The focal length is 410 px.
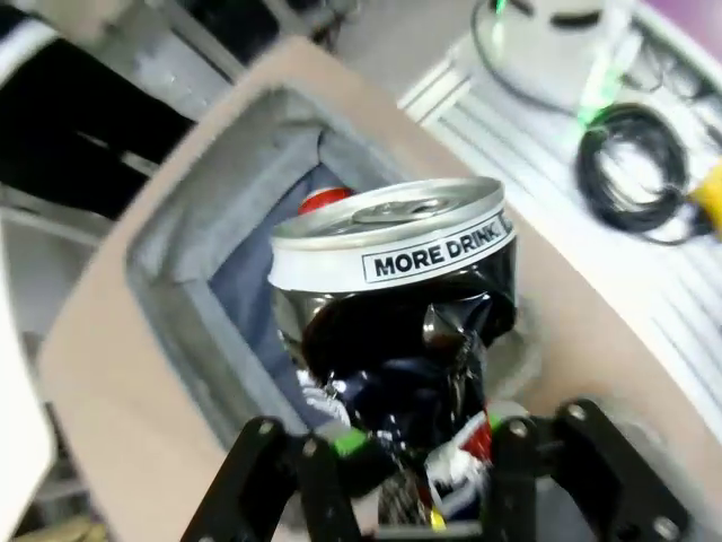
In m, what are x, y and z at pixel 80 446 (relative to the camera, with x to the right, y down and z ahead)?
(-0.379, 0.228, 0.425)

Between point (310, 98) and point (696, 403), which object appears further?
point (696, 403)

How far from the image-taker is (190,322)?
1.138 ft

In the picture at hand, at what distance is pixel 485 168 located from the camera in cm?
47.0

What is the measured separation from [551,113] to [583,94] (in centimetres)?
5.2

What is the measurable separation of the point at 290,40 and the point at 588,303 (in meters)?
0.41

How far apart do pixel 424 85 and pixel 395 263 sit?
0.50m

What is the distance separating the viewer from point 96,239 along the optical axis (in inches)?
49.64

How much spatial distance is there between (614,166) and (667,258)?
0.408 feet

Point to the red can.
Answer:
(322, 200)

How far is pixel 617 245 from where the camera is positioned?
405mm

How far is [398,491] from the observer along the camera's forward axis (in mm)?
104

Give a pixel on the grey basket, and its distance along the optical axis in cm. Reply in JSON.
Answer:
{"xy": [168, 272], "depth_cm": 36.1}

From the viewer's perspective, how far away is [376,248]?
0.308 feet

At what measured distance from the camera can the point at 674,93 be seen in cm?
38.2

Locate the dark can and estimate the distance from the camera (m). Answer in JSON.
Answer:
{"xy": [402, 305], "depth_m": 0.096}

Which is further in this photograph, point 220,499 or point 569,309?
point 569,309

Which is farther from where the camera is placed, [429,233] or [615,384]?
[615,384]

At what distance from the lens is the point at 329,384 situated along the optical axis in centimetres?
10.5

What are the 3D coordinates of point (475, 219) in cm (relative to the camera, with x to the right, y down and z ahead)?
(2.7, -1.4, 9.5)
